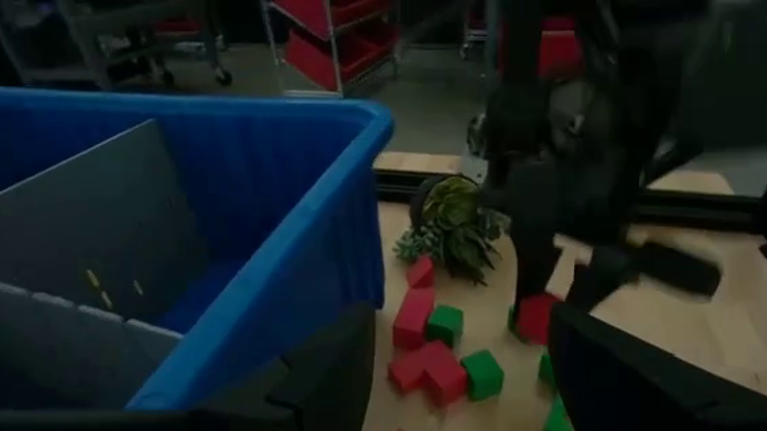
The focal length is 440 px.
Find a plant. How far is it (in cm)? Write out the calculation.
Location: (454, 229)
Edges: (441, 264), (470, 180)
Size in the image = sqrt((470 - 441)**2 + (264 - 180)**2) = 89 px
Real size ~ 10.8 cm
Distance = focal length * real size / size in the image = 440 * 10.8 / 89 = 53.4 cm
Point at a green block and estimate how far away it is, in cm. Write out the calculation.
Location: (484, 371)
Edges: (477, 351), (489, 397)
Size in the image = sqrt((489 - 477)**2 + (397 - 351)**2) = 48 px
Real size ~ 4.2 cm
Distance = focal length * real size / size in the image = 440 * 4.2 / 48 = 38.5 cm
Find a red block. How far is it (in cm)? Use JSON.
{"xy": [413, 317], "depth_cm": 44.8}
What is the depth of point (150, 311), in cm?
45.3
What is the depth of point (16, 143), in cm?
47.5
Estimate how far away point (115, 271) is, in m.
0.406
